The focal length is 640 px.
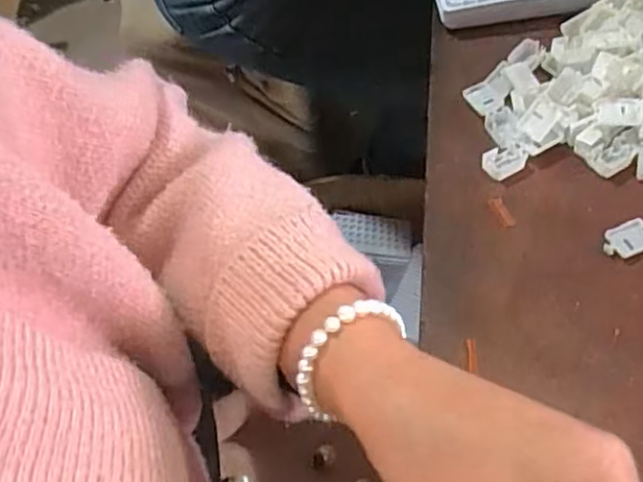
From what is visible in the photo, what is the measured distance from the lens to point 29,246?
0.741 ft

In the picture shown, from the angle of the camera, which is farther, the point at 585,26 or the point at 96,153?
the point at 585,26

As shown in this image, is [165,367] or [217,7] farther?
[217,7]

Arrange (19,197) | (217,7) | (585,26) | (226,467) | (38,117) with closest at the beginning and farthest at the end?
(19,197), (38,117), (226,467), (585,26), (217,7)

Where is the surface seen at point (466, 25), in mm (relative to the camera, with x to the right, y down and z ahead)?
(118, -175, 505)

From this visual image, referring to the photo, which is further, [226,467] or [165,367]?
[226,467]

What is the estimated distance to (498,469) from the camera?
207 millimetres

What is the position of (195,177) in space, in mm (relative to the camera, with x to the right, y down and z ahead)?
(-61, -31, 313)

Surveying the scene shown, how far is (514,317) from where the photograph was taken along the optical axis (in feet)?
1.219

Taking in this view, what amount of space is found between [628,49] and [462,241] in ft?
0.635

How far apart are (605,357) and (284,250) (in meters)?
0.198

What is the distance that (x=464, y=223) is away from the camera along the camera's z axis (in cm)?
40.8

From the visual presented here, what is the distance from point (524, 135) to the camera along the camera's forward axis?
1.399ft

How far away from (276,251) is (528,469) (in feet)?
0.436

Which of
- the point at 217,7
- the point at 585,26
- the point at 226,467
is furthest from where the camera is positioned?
the point at 217,7

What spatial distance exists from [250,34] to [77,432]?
2.299 feet

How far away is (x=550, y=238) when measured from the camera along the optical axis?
0.396 m

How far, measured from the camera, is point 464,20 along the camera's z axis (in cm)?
50.3

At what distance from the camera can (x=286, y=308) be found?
0.266m

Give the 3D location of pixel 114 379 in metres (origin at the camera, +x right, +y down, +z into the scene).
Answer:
(-0.082, 0.055, 0.264)

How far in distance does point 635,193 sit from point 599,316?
9.5cm

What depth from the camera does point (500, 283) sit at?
0.384m

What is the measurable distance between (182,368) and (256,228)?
0.277 feet
